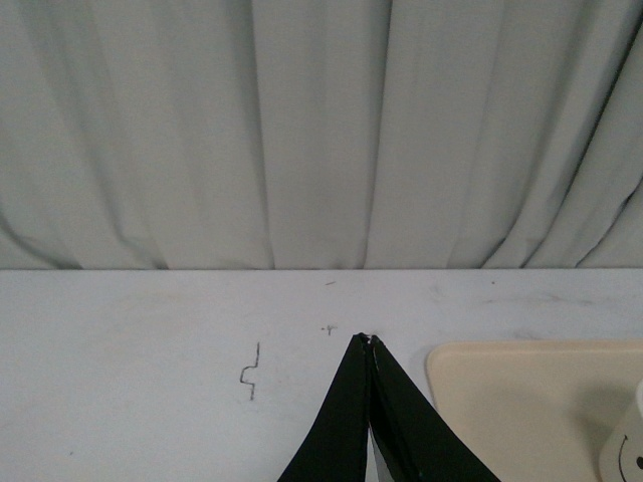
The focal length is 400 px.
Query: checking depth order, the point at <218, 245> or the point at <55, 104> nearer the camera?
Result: The point at <55, 104>
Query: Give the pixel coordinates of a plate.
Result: <522, 393>
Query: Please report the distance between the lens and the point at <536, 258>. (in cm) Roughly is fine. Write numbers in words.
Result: Fifty-three centimetres
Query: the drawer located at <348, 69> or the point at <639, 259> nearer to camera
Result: Not found
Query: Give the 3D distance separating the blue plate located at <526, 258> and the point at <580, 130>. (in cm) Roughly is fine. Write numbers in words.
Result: Not in frame
